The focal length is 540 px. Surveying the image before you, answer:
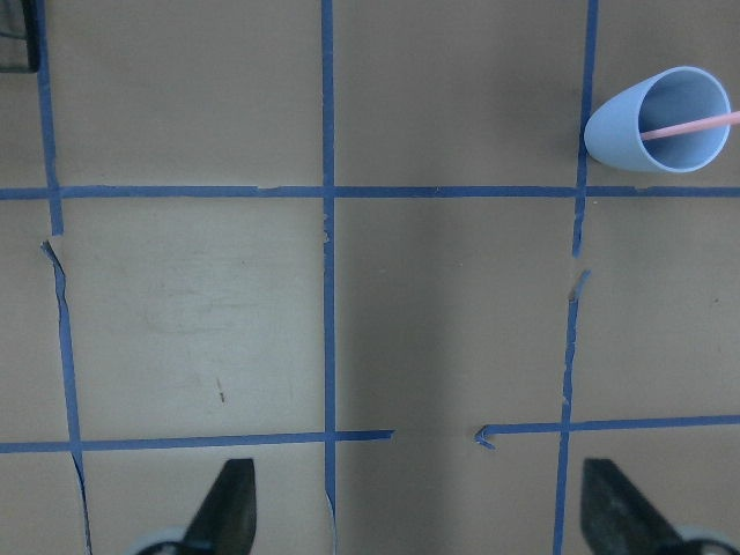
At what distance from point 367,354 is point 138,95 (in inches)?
12.15

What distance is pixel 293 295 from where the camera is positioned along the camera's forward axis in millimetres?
502

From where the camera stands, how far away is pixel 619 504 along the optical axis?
0.124m

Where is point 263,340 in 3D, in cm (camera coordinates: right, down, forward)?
(-10.4, 5.7, 50.6)

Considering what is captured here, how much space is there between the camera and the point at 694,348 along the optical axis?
1.799 ft

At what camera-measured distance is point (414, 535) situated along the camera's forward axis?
21.82 inches

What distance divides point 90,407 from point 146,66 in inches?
12.35

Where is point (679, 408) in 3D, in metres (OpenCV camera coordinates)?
(0.319, 0.135, 0.558)

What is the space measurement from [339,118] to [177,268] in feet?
0.656

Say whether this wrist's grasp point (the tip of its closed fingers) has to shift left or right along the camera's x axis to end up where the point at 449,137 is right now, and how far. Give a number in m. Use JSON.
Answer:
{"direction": "right", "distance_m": 0.057}

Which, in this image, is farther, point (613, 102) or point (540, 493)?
point (540, 493)

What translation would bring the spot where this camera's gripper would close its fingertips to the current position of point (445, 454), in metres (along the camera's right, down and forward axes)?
(0.061, 0.120, 0.382)

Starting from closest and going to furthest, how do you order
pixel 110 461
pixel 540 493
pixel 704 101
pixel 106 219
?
pixel 704 101
pixel 106 219
pixel 110 461
pixel 540 493

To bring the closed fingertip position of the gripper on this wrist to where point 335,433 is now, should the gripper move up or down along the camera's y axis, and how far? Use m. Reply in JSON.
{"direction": "down", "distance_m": 0.094}

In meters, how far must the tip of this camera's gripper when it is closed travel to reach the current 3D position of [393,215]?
0.358

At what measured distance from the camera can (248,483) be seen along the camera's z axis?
13.7 cm

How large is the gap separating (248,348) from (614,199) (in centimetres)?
37.8

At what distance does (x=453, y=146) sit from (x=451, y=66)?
7.0cm

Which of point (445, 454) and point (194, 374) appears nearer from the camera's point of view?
point (194, 374)

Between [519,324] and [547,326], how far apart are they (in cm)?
2.9

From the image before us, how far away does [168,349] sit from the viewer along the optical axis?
49.9cm

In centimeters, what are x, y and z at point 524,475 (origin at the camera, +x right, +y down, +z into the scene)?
(15.6, 20.3, 55.4)

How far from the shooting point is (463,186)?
50.0cm

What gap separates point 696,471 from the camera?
0.572m

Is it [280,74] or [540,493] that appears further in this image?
[540,493]

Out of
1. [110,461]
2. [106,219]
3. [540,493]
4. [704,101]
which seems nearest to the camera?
[704,101]

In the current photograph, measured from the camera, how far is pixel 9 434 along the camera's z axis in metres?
0.499
